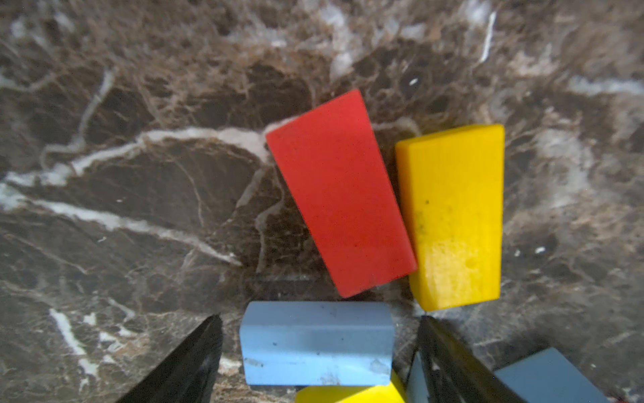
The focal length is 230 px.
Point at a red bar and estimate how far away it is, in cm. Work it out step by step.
Location: (339, 192)
Edge pixels: (301, 215), (388, 178)
Span in pixels = √((388 − 301)² + (215 − 178)²) = 95 px
Physical span ≈ 2.9 cm
Distance = focal length × physical span / span in pixels = 230 × 2.9 / 95 = 7.0 cm
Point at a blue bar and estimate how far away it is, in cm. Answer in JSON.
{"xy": [315, 343], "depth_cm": 8.8}
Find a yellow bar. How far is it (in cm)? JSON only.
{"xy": [452, 216], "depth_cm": 7.3}
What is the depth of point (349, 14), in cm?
7.0
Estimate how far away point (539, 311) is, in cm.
10.2
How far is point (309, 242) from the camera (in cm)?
9.2
